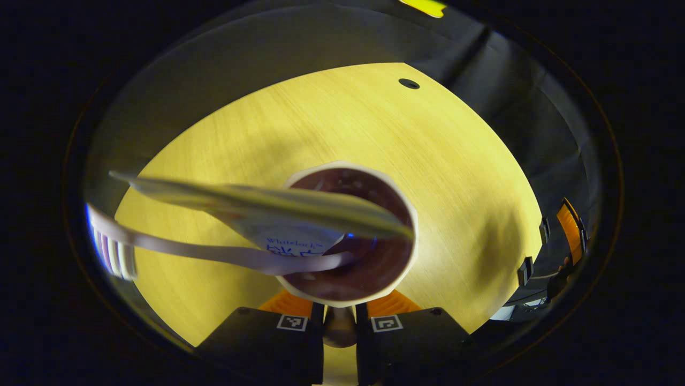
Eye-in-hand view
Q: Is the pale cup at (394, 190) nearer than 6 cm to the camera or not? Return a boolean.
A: false
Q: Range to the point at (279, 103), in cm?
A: roughly 26.6 cm
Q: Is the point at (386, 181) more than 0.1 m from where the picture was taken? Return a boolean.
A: false
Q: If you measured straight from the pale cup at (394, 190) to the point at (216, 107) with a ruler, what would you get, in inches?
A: roughly 14.6 in
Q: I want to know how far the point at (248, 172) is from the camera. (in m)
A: roughly 0.222 m
